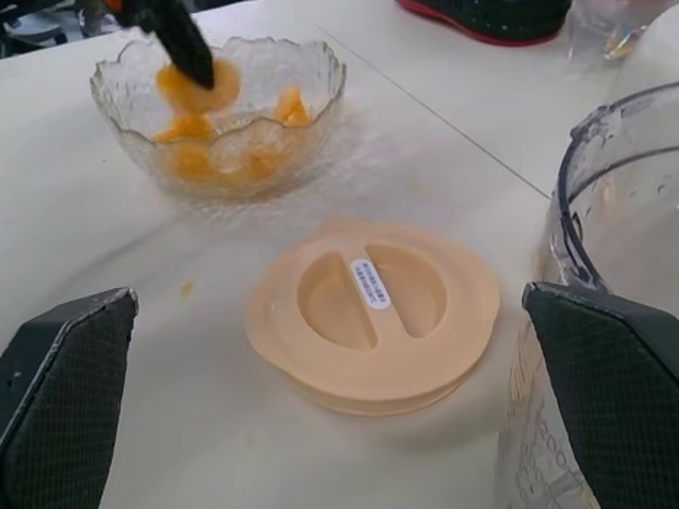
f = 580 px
The photo places point <102, 310> at a depth of 8.2 cm.
Of point <438, 10> and point <236, 41>, the one nearer the lens is point <236, 41>.
Comparing how far point <329, 73> and point <394, 262> are from the camera, the farther is point <329, 73>.
